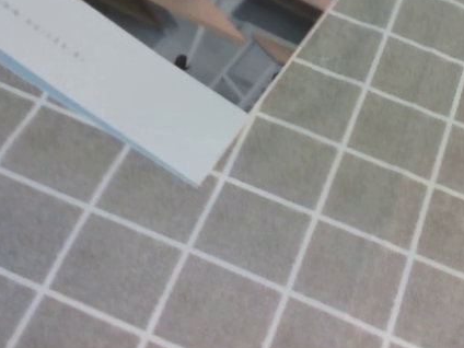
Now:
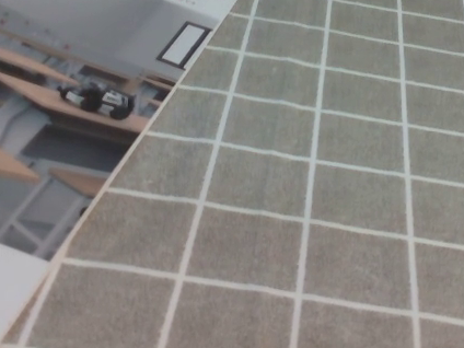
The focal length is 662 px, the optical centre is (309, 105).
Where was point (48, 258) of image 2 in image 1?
[247, 111]
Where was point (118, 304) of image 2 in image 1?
[294, 160]
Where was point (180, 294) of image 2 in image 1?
[340, 161]
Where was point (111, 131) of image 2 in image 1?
[301, 6]
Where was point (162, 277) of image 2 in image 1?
[329, 144]
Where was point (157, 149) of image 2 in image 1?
[336, 29]
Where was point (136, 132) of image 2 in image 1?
[321, 10]
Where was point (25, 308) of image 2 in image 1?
[228, 147]
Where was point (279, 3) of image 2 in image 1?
out of view
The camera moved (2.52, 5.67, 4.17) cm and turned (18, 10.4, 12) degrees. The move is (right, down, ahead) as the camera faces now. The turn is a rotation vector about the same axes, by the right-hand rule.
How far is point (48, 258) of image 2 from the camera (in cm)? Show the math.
Same point in image 1: (247, 111)
Lens distortion: small
With the camera's turn undone = (247, 111) rotated by (-18, -10.4, -12) degrees = (141, 358)
Shift in y = 358 - 258 = 100 px
Pixels from centre = 358 - 105 = 253 px
Depth = (focal length * move down - pixels from centre * move ahead) / shift = (662 * 5.67 - 253 * 4.17) / 100 = (3753.54 - 1055.01) / 100 = 2698.53 / 100 = 27.0 cm
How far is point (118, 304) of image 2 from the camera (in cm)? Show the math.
Same point in image 1: (294, 160)
Lens distortion: small
With the camera's turn undone = (294, 160) rotated by (-18, -10.4, -12) degrees = (202, 401)
Shift in y = 401 - 304 = 97 px
Pixels from centre = 401 - 105 = 296 px
Depth = (focal length * move down - pixels from centre * move ahead) / shift = (662 * 5.67 - 296 * 4.17) / 97 = (3753.54 - 1234.32) / 97 = 2519.22 / 97 = 26.0 cm
